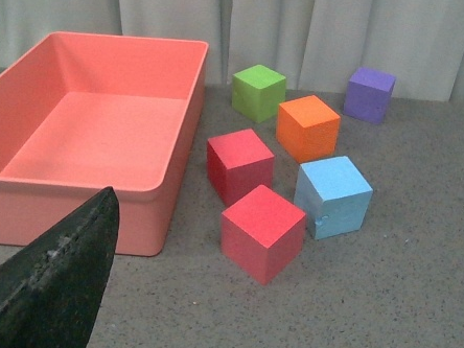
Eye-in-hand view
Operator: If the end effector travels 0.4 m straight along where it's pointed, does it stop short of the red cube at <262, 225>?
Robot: No
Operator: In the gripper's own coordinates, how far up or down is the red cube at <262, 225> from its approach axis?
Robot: 0.205 m down
